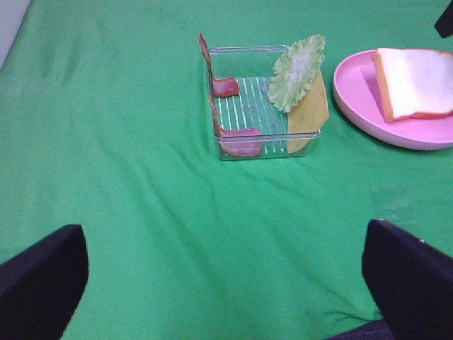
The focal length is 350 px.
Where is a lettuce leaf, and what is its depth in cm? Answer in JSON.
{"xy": [301, 71], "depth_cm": 49.1}
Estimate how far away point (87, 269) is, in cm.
12.2
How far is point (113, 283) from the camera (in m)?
0.353
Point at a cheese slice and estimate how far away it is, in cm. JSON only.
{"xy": [310, 120], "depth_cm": 45.0}
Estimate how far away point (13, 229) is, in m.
0.386
